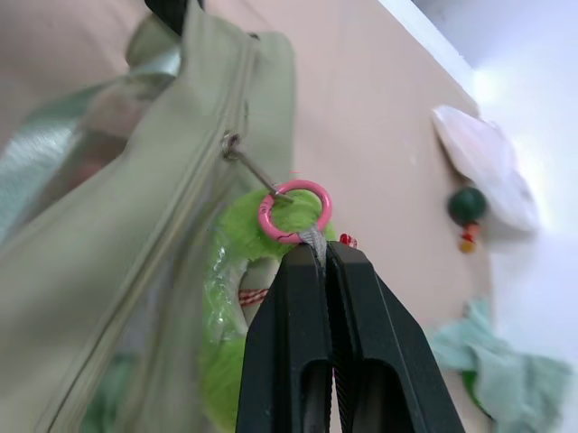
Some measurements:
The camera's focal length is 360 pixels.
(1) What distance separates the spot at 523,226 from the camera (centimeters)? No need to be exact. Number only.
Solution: 56
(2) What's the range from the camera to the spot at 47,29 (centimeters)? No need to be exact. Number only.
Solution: 28
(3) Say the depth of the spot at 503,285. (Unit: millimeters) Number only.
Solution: 576
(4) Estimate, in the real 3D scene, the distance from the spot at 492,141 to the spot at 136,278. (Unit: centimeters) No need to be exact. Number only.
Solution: 67
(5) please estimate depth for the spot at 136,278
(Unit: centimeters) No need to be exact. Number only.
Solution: 11
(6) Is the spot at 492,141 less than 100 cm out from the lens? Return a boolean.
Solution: True
